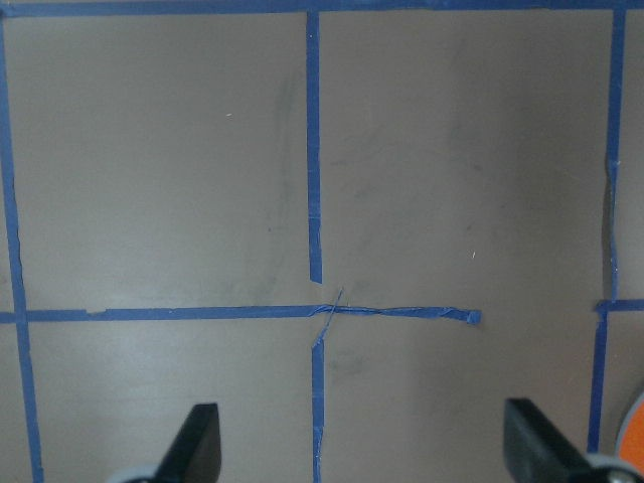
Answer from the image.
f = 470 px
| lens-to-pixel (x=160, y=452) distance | 39.7 centimetres |
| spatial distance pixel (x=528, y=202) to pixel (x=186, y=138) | 27.5 centimetres |
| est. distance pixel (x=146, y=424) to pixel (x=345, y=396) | 17.0 centimetres |
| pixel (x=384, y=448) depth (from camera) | 39.8 centimetres |
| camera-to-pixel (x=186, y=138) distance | 36.4 centimetres |
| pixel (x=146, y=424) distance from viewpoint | 39.4 centimetres |
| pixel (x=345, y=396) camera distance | 39.2 centimetres |
